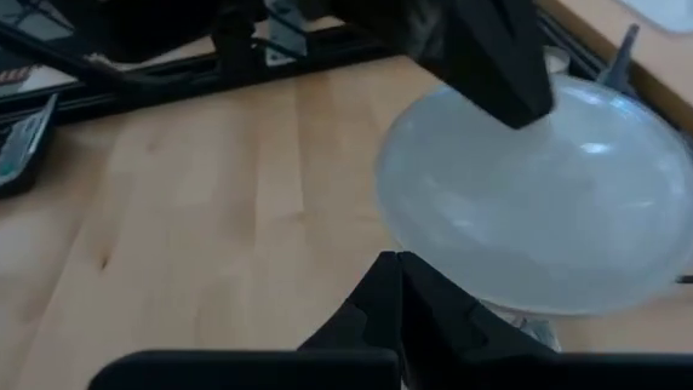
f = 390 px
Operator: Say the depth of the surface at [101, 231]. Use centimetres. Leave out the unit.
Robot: 36.7
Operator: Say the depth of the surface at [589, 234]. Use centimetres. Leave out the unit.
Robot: 11.0
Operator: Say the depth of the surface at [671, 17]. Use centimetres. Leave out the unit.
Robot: 45.3
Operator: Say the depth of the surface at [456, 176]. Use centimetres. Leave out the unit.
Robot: 11.8
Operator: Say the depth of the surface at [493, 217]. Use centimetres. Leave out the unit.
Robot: 11.3
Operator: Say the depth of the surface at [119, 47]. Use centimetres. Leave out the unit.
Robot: 12.0
